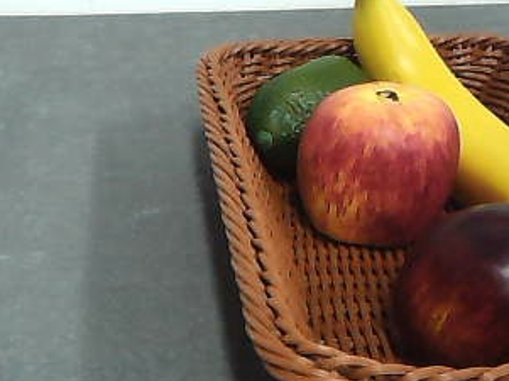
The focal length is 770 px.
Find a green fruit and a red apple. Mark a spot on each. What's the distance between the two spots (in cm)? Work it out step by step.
Green fruit: at (284, 104), depth ≈ 38.5 cm
Red apple: at (377, 151), depth ≈ 31.8 cm
Difference across the image ≈ 4.1 cm
Depth difference = 38.5 − 31.8 = 6.7 cm
Total distance = √(difference across the image² + depth difference²) = √(4.1² + 6.7²) = 7.9 cm
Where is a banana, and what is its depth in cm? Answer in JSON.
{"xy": [501, 165], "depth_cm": 34.4}
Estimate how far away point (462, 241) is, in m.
0.260
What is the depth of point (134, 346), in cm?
31.3
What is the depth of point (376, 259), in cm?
34.7
